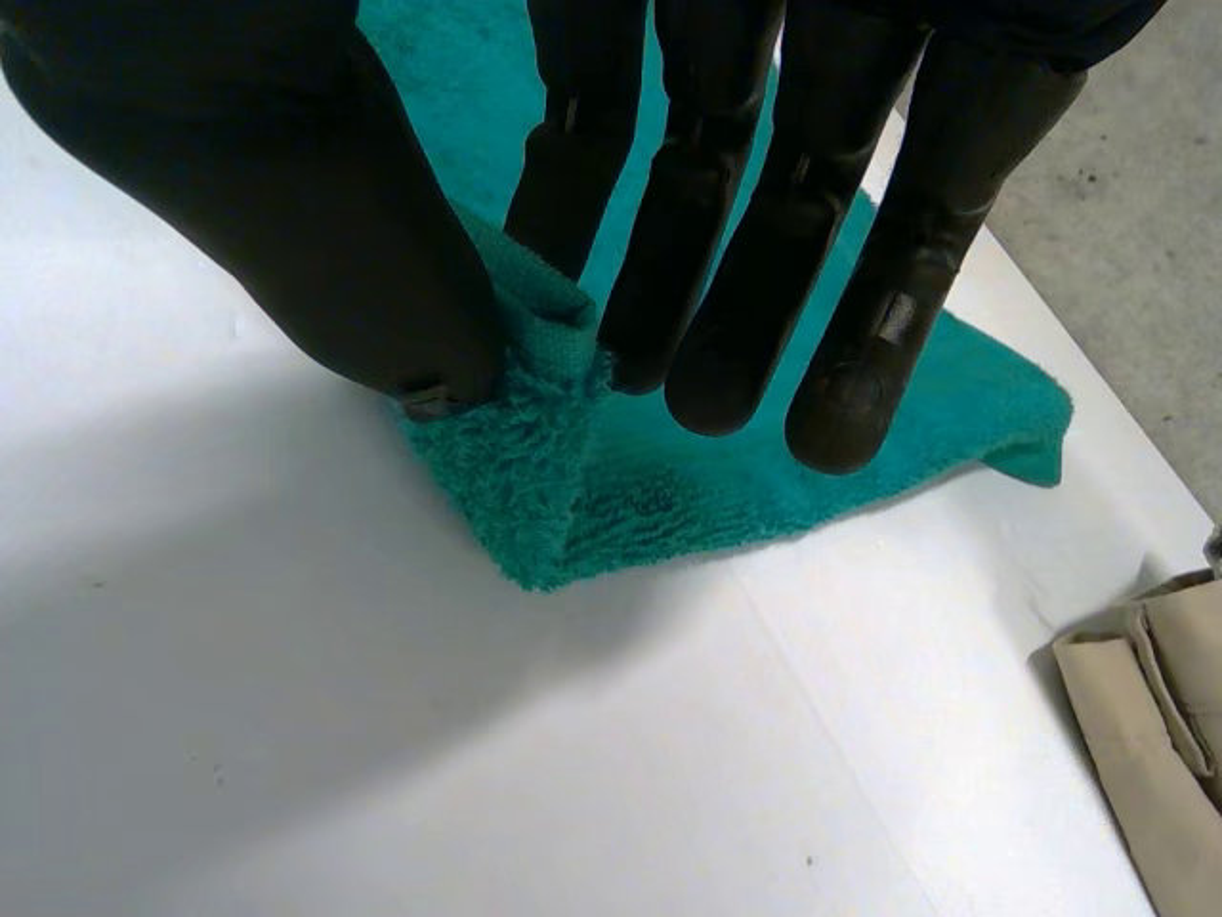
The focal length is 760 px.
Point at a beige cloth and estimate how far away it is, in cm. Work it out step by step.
Location: (1142, 686)
Edges: (1137, 600), (1137, 870)
Size in pixels = 870 − 600 = 270 px
Physical size ≈ 8.6 cm
Depth = focal length × physical size / size in pixels = 760 × 8.6 / 270 = 24.2 cm
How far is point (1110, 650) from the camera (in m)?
0.255
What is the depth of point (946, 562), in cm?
28.1
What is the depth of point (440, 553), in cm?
16.0
